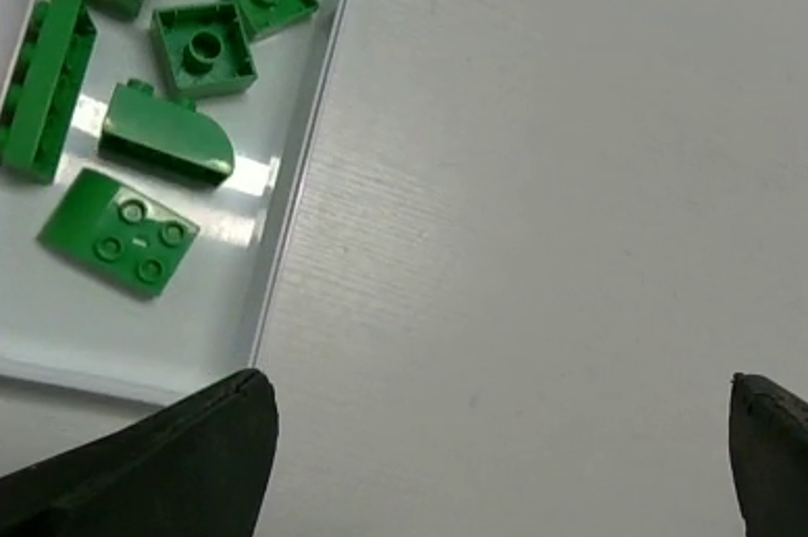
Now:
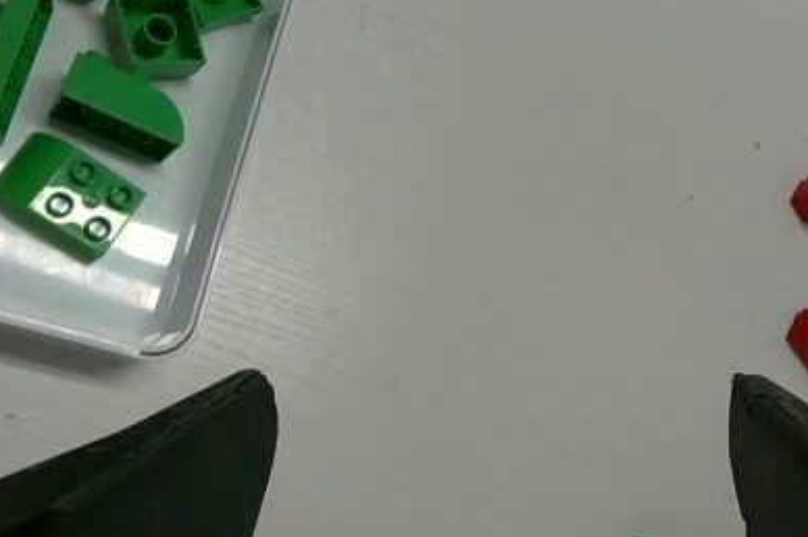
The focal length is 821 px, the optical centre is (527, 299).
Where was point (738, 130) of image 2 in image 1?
out of view
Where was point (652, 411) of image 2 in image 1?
hidden
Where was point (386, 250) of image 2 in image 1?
[463, 261]
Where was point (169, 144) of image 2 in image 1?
[220, 174]
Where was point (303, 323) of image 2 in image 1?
[375, 346]
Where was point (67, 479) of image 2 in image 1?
on the gripper
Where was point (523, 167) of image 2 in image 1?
[617, 155]
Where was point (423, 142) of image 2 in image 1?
[503, 137]
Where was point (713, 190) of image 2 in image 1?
out of view
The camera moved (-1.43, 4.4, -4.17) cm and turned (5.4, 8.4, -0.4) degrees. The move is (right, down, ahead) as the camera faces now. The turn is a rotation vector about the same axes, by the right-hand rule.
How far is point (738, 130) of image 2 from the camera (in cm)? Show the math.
Same point in image 1: out of view, so can't triangulate
Depth ≈ 63.7 cm
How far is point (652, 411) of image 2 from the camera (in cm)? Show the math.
Same point in image 1: hidden, so can't triangulate
Depth ≈ 55.0 cm
